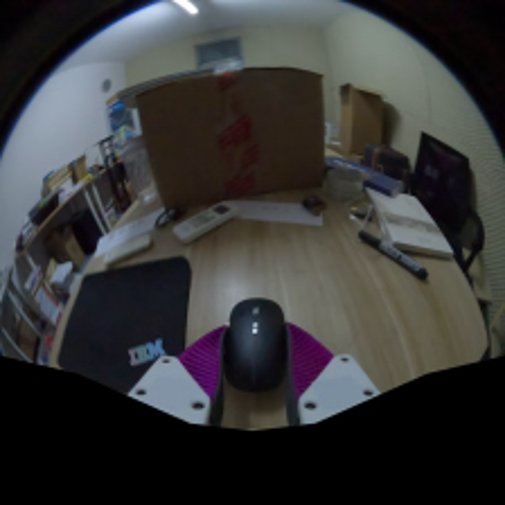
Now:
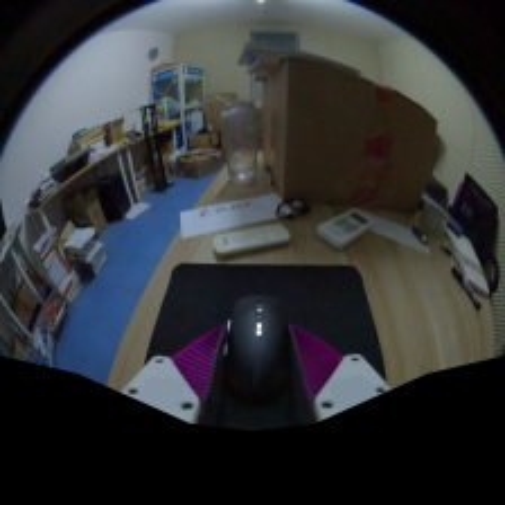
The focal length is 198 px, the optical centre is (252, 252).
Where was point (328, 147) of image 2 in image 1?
[182, 155]
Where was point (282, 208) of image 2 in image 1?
[162, 218]
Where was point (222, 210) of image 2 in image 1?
[123, 231]
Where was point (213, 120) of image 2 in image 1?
hidden
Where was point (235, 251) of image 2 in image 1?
[113, 260]
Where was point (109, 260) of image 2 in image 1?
hidden
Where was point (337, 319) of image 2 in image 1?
[154, 301]
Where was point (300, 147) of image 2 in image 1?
[161, 164]
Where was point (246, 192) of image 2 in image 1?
[145, 211]
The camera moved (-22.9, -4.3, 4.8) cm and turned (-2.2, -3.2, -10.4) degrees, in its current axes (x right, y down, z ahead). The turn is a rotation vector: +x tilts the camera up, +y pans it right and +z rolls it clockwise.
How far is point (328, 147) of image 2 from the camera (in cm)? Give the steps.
Same point in image 1: (182, 155)
Lens distortion: too large to triangulate
Estimated depth: about 31.4 cm
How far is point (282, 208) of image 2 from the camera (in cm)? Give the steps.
Same point in image 1: (162, 218)
Lens distortion: too large to triangulate
Estimated depth: about 37.8 cm
